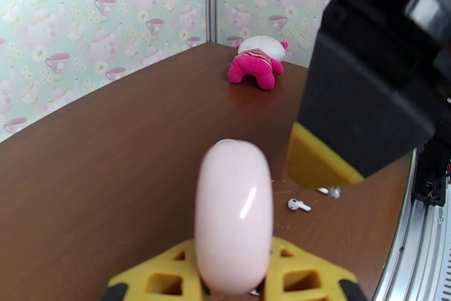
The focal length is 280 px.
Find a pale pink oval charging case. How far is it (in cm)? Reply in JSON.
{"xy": [233, 218], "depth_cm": 6.1}
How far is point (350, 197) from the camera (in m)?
0.365
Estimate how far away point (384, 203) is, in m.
0.347
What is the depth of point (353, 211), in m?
0.342
